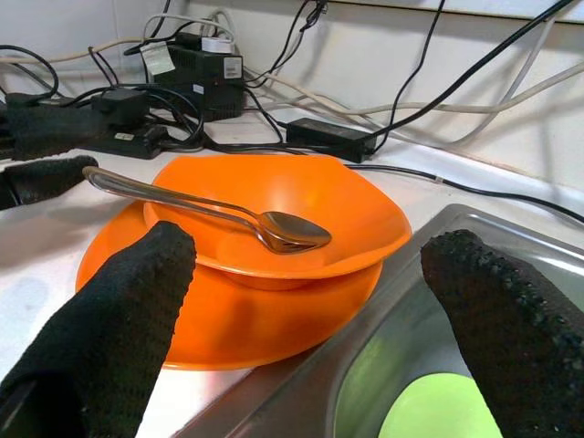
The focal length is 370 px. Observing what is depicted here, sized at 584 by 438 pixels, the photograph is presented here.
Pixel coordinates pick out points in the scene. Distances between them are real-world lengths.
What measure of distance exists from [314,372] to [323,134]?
1.293 feet

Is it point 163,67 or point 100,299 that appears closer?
point 100,299

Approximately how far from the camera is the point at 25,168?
253 millimetres

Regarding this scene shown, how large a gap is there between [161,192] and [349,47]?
1.350ft

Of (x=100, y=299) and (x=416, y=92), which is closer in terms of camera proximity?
(x=100, y=299)

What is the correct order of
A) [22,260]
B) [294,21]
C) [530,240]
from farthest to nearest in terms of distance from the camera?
[294,21] > [530,240] > [22,260]

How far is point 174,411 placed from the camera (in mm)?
192

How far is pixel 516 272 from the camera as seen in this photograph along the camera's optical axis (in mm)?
74

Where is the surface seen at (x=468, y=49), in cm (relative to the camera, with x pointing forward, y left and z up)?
(43.8, -21.3, 20.1)

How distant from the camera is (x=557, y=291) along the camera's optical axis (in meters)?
0.070

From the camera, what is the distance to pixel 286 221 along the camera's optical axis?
0.305 metres

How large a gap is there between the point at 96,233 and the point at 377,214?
0.243 metres

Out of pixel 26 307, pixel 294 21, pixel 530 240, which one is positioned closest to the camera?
pixel 26 307

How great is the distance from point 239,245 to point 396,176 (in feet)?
0.920

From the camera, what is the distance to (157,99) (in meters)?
0.521

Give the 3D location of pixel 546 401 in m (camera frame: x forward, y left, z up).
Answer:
(0.062, -0.043, -0.032)

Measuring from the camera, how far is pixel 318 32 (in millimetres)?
576

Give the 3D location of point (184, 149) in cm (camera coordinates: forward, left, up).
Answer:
(51.6, 15.3, 9.4)

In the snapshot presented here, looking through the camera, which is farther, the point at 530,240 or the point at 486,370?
the point at 530,240

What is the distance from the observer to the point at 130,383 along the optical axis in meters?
0.066

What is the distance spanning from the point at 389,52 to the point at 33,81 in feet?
1.888

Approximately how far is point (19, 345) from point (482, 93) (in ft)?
1.680

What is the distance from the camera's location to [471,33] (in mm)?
431
